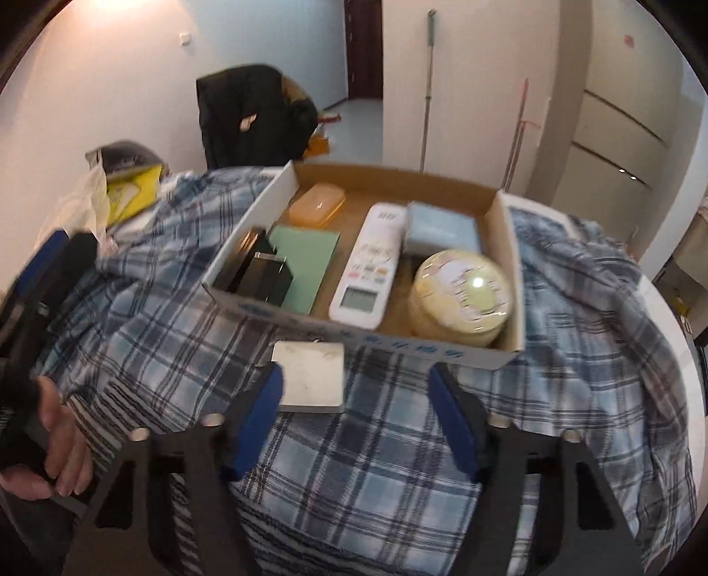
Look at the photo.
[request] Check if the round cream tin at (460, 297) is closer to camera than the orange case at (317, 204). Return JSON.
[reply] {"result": true}
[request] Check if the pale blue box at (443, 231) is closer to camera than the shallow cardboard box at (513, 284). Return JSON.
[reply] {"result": false}
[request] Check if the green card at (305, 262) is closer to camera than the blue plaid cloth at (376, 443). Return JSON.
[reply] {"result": false}
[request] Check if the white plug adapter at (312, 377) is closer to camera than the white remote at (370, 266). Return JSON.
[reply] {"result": true}
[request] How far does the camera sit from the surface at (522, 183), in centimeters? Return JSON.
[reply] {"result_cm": 131.3}
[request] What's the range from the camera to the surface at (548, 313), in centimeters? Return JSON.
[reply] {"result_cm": 20.9}
